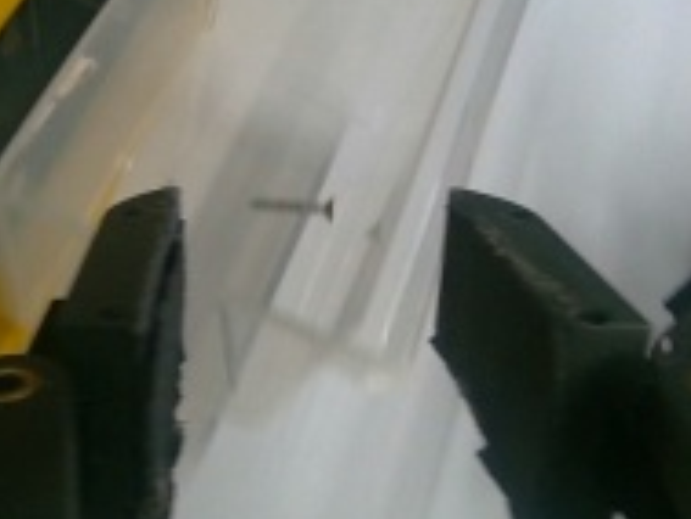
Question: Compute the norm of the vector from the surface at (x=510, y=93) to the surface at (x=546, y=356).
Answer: 24 cm.

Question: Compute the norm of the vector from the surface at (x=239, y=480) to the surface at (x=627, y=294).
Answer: 14 cm.

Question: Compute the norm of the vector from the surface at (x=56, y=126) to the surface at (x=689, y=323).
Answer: 16 cm.

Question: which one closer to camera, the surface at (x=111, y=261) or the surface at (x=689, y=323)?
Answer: The surface at (x=111, y=261).

